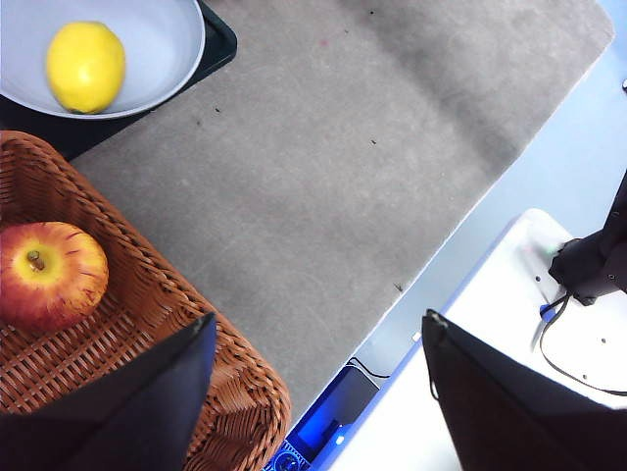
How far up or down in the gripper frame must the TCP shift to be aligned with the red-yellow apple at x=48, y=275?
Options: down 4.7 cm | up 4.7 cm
down 4.7 cm
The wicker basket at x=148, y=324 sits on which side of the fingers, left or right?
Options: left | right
left
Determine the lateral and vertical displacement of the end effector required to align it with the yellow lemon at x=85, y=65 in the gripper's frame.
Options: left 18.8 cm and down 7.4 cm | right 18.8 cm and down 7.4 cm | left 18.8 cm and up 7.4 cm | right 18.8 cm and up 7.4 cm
left 18.8 cm and up 7.4 cm
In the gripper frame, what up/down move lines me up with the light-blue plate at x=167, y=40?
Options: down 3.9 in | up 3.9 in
up 3.9 in
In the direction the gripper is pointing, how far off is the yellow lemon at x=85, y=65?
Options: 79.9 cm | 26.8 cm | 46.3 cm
26.8 cm
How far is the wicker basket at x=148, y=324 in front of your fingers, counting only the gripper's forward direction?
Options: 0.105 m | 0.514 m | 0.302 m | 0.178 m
0.178 m
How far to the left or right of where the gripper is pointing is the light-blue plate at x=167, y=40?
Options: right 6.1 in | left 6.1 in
left 6.1 in
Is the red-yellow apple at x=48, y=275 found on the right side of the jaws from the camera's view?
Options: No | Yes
No
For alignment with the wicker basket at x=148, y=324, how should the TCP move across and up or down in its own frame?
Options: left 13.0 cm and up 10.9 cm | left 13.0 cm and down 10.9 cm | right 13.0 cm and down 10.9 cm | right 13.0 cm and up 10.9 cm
left 13.0 cm and down 10.9 cm
